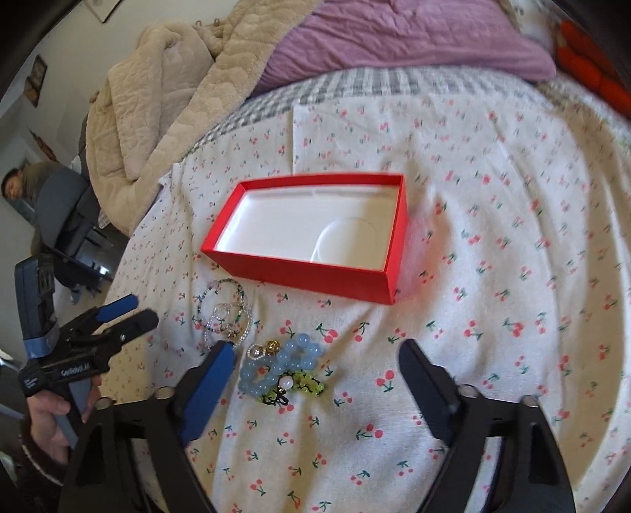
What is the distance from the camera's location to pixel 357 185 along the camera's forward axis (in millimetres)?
203

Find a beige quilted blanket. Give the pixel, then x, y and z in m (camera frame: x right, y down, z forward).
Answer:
[157, 110], at (-0.484, -0.509, 0.489)

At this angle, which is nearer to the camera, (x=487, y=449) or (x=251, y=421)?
(x=487, y=449)

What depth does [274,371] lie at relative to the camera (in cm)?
18.6

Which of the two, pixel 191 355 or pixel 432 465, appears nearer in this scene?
pixel 432 465

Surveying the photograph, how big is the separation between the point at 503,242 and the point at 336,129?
0.25 metres

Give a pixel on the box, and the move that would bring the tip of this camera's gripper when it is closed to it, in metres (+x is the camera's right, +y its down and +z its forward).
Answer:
(308,276), offset (-0.008, -0.038, 0.059)

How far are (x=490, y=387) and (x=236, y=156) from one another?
449 mm

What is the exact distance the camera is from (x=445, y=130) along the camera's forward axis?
234 millimetres

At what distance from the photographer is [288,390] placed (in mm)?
185

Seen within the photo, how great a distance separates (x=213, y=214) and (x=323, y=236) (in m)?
0.20

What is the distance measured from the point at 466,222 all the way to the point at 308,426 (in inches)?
8.60

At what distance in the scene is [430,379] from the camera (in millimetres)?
75

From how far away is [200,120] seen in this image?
0.46m

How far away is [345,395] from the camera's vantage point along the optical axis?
163 millimetres

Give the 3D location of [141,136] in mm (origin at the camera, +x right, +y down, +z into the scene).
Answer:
(-515, -417, 486)

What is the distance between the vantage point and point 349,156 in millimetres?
274

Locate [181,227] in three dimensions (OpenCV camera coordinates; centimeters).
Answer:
(-22.3, -8.4, 35.3)

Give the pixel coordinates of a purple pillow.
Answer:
(414, 35)

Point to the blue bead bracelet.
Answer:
[284,367]

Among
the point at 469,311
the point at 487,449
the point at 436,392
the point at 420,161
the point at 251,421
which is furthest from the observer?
the point at 420,161

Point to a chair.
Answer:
(59,213)
